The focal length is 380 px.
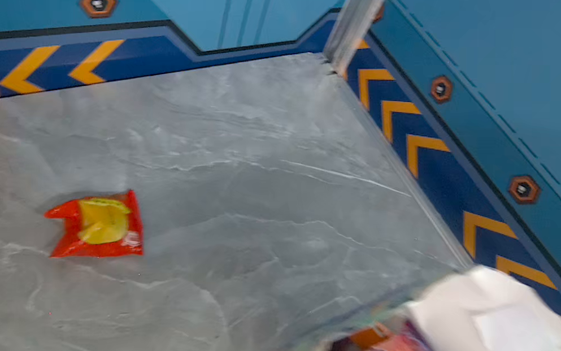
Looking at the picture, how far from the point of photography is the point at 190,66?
0.652 m

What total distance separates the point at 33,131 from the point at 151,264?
0.226 m

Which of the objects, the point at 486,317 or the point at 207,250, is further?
the point at 207,250

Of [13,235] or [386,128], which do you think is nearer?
[13,235]

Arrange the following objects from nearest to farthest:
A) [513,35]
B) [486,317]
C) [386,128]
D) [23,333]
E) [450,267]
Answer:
[486,317] → [23,333] → [513,35] → [450,267] → [386,128]

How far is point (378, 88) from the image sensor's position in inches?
29.91

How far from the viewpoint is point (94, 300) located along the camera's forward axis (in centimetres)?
40.8

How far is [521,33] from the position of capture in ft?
1.719

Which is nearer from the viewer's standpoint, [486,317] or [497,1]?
[486,317]

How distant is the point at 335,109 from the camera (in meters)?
0.695

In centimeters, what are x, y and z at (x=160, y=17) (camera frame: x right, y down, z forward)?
(-17.4, -21.3, 55.4)

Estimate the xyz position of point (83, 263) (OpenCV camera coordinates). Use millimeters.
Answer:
(-220, 92, 425)

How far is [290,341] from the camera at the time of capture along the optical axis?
0.450 metres

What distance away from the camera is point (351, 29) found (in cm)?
75.5

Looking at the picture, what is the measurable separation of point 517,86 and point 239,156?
1.357ft

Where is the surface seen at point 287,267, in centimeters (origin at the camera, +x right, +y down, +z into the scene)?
(0.9, 11.3, 50.0)

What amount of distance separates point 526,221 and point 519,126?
137mm

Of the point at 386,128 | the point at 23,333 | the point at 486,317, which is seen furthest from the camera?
the point at 386,128

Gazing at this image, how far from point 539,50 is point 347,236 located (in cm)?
35.0

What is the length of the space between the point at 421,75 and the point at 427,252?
0.954 feet

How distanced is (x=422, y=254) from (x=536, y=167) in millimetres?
200

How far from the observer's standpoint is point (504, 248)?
61.5cm

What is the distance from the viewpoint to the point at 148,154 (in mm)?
525
